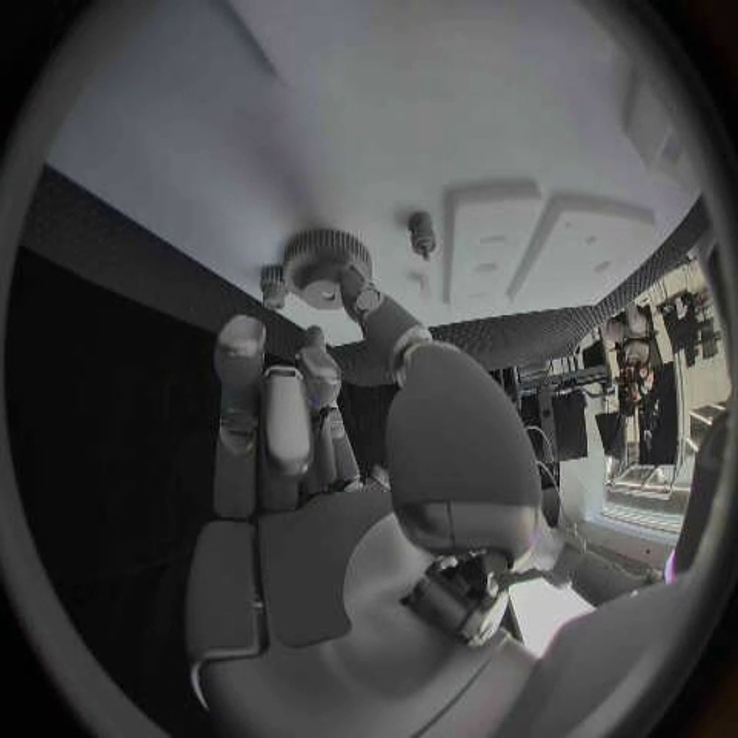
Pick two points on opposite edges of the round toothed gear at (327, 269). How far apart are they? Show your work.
Physical size ≈ 4.6 cm
Endpoints: (327, 229), (327, 308)
Size in the image = 308 - 229 = 79 px
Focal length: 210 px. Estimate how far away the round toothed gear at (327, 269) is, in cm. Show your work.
Depth = focal length × physical size / size in the image = 210 × 4.6 / 79 = 12.2 cm
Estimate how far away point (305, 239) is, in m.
0.110
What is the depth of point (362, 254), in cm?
12.2
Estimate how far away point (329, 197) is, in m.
0.091
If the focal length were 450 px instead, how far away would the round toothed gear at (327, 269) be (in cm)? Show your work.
Depth = focal length × physical size / size in the image = 450 × 4.6 / 79 = 26.2 cm
